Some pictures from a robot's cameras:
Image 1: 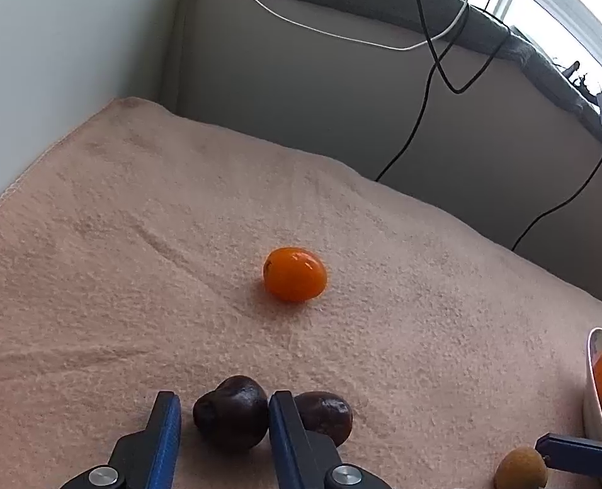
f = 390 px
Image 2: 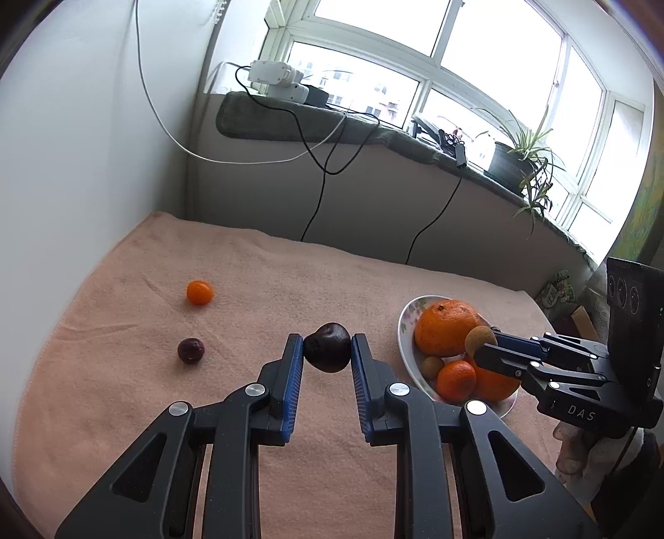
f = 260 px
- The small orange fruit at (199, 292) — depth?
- 232 mm
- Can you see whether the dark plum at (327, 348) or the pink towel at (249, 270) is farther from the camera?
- the pink towel
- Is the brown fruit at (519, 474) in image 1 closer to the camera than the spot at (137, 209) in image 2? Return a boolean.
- true
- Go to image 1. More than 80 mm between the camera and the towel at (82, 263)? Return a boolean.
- true
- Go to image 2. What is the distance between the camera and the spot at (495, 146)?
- 552 mm
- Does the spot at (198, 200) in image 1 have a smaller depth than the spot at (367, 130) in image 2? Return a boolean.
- true
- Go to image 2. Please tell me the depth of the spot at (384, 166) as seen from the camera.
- 445 mm
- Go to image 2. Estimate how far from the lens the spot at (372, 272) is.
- 374 mm
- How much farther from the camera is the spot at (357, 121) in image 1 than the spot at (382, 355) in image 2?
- 156 mm
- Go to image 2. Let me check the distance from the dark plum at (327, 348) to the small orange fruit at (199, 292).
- 173 mm
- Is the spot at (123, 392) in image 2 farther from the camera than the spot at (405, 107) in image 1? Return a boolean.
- false
